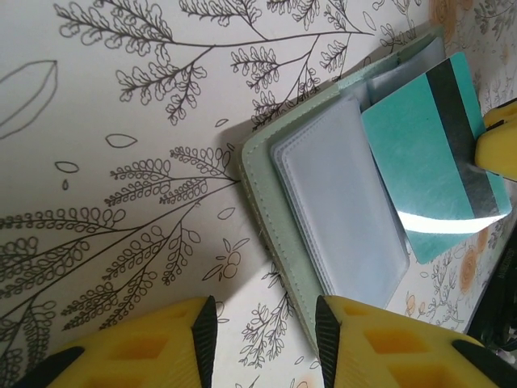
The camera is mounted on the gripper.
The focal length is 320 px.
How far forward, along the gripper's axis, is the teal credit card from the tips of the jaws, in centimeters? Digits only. 6.5
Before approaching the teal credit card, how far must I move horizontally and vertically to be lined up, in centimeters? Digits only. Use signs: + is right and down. (7.3, -2.7)
